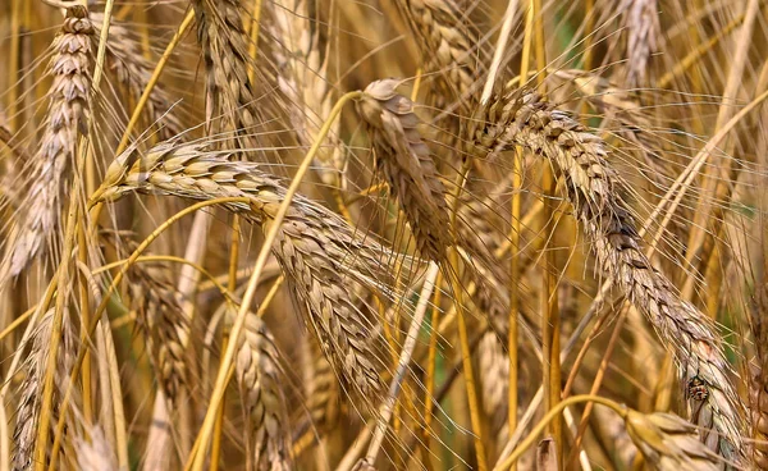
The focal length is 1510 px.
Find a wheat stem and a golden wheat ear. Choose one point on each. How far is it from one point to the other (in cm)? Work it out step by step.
Wheat stem: pixel (403, 362), depth ~ 39.6 cm
Golden wheat ear: pixel (407, 165), depth ~ 33.4 cm
Difference in the image plane ~ 4.9 cm
Depth difference = 39.6 - 33.4 = 6.2 cm
Distance = sqrt(difference in the image plane**2 + depth difference**2) = sqrt(4.9**2 + 6.2**2) = 7.9 cm
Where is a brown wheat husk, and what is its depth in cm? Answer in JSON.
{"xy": [621, 250], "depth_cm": 35.8}
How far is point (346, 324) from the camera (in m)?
0.351
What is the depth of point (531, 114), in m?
0.371
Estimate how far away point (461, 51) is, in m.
0.441
